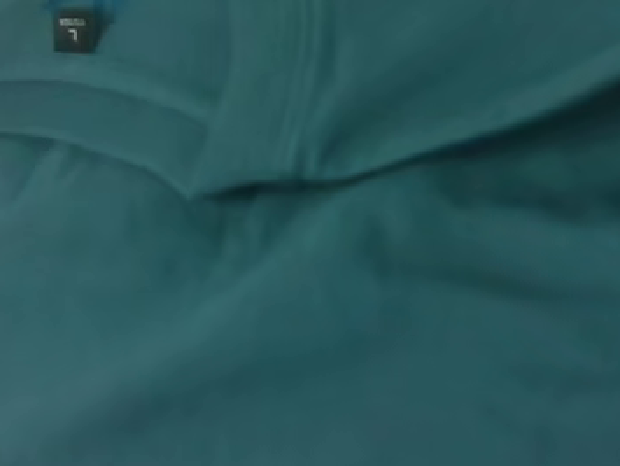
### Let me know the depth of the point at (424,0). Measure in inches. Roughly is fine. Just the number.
12

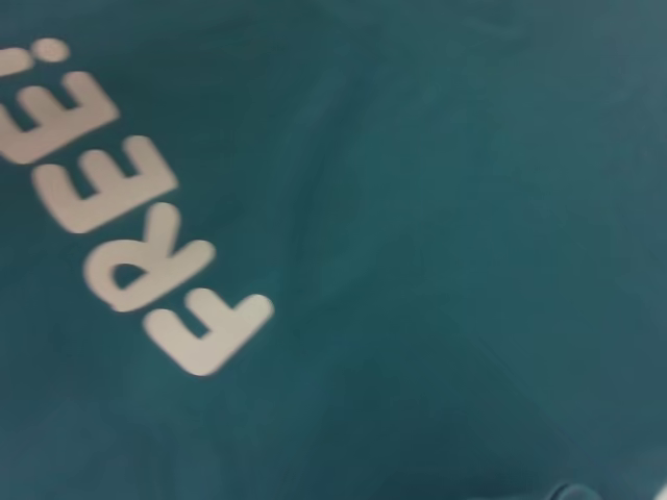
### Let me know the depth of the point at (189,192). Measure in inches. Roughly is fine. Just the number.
12

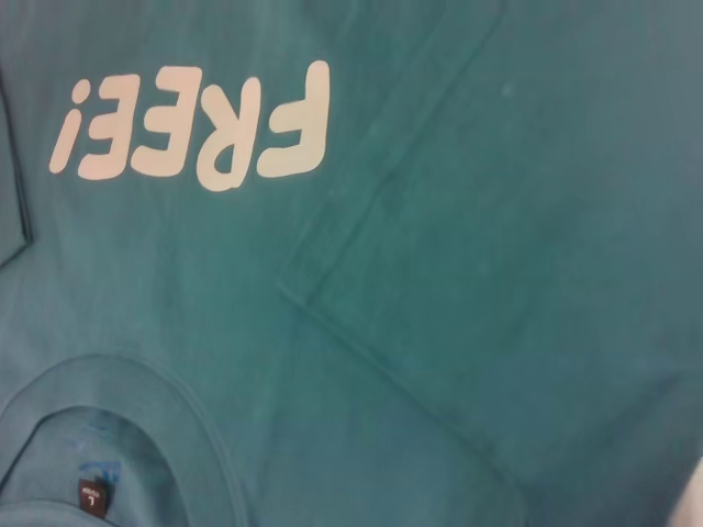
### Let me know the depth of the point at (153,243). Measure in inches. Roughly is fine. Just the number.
12

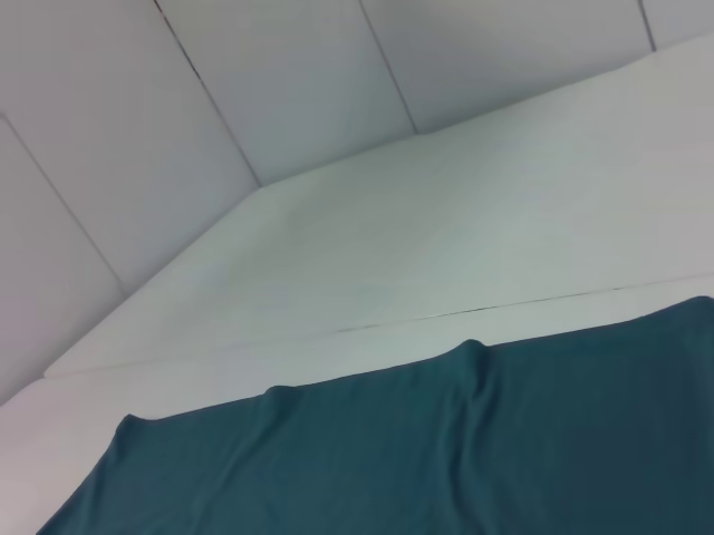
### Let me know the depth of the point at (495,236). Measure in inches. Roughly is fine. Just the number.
27

